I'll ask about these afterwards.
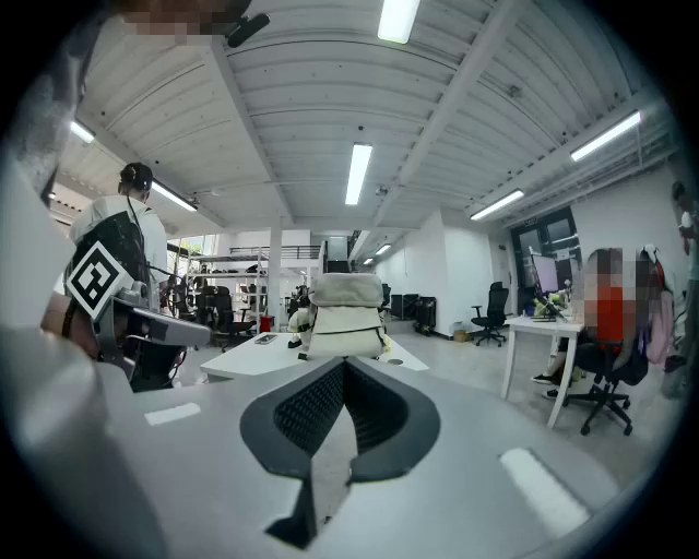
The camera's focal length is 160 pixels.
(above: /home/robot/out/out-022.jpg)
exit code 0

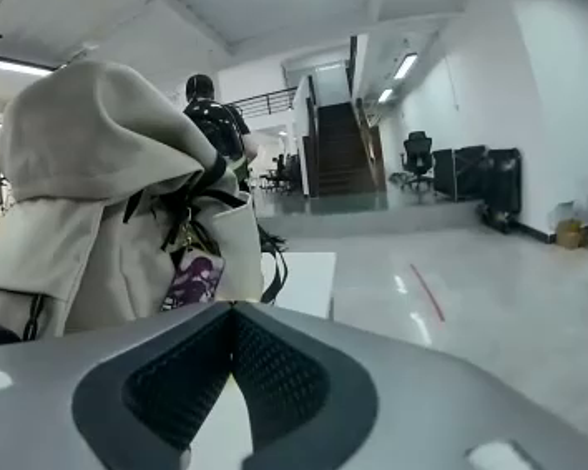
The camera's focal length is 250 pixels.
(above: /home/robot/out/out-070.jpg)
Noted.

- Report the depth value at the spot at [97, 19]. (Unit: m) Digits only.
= 1.37
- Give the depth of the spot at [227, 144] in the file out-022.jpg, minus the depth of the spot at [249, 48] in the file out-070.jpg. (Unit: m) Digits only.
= -1.35
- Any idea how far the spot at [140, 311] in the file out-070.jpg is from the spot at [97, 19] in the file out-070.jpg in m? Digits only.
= 3.03
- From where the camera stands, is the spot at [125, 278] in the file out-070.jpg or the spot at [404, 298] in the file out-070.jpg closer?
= spot at [125, 278] in the file out-070.jpg
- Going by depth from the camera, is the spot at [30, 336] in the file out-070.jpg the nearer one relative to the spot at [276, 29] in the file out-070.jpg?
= Yes.
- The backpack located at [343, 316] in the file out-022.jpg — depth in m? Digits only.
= 0.60
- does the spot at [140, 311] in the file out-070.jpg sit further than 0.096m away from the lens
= Yes.
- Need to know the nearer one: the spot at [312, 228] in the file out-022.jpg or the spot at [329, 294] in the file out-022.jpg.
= spot at [329, 294] in the file out-022.jpg
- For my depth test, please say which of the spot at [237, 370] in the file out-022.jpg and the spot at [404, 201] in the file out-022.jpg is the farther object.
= spot at [404, 201] in the file out-022.jpg
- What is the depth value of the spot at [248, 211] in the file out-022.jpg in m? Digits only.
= 3.24
